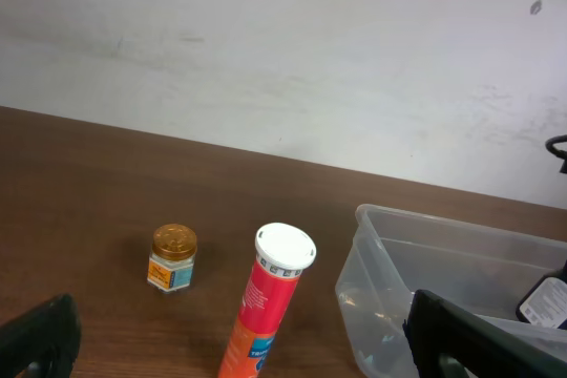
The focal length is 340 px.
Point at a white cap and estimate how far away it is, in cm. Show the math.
Pixel: (284, 245)
Edge pixels: (257, 232), (313, 260)
Size in the image = sqrt((313 - 257)**2 + (260 - 232)**2) = 63 px
Physical size ~ 3.3 cm
Depth = focal length * physical size / size in the image = 340 * 3.3 / 63 = 17.8 cm
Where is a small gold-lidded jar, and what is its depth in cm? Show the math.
Pixel: (174, 237)
Edge pixels: (166, 291), (178, 225)
Size in the image = sqrt((178 - 166)**2 + (291 - 225)**2) = 67 px
Physical size ~ 6.1 cm
Depth = focal length * physical size / size in the image = 340 * 6.1 / 67 = 31.0 cm
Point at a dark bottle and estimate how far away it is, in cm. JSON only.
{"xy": [547, 309], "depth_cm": 34.1}
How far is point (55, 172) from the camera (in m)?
0.441
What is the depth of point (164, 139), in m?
0.602
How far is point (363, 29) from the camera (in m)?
0.547
